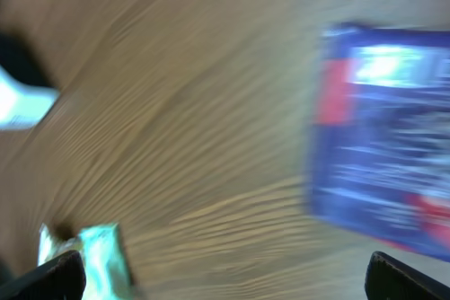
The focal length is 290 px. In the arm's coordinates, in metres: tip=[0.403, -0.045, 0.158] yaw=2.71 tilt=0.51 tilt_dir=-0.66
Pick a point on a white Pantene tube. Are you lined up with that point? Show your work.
White Pantene tube: at (7, 103)
Going straight down, the gripper lands at: (308, 165)
Gap right in the picture: about -0.364 m
Gap up in the picture: about 0.017 m
Picture right, in the arm's axes = (cos(yaw), sin(yaw)) = (cos(2.71), sin(2.71)) = (-0.908, 0.418)
Picture up, in the arm's axes = (-sin(yaw), cos(yaw)) = (-0.418, -0.908)
Move = gap right * picture right + gap up * picture up = -0.364 * (-0.908, 0.418) + 0.017 * (-0.418, -0.908) = (0.323, -0.168) m
Goal = tip + move = (0.403, -0.045) + (0.323, -0.168) = (0.726, -0.213) m
Distance to move = sqrt(0.323^2 + (-0.168)^2) = 0.364 m
Lined up (within 0.02 m)? 0.364 >= 0.02, so no
